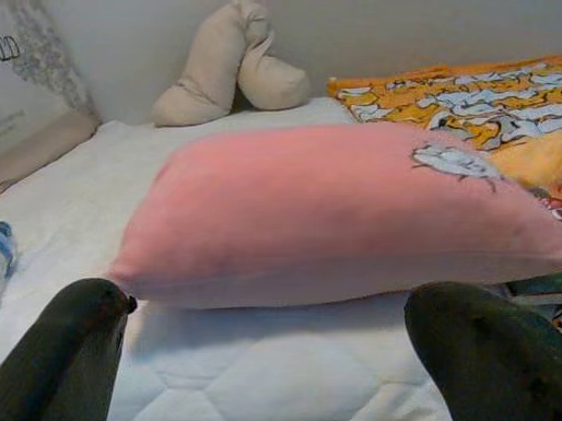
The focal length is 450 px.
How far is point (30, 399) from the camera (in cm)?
6.0
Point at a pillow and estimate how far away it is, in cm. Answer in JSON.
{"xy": [325, 208], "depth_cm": 32.7}
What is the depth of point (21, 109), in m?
1.125
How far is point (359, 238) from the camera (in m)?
0.322
